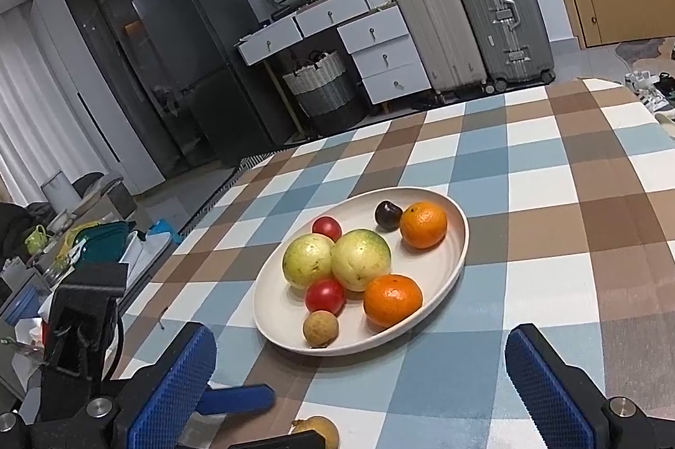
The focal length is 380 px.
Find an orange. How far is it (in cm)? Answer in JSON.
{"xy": [393, 298], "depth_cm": 24.9}
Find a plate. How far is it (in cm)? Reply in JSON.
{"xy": [279, 310], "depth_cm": 33.2}
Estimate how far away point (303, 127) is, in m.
2.358
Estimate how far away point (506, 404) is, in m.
0.189
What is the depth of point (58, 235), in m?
1.179
